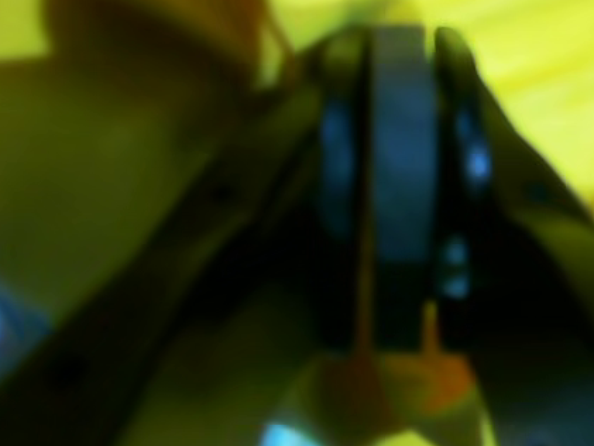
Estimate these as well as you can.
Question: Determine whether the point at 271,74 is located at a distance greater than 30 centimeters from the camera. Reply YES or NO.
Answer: NO

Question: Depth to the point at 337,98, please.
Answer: 9.8 centimeters

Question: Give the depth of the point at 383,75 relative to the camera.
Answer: 10.0 centimeters

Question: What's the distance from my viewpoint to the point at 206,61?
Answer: 12.4 centimeters

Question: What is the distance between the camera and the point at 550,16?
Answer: 13.6 centimeters

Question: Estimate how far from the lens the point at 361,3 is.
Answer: 12.6 centimeters

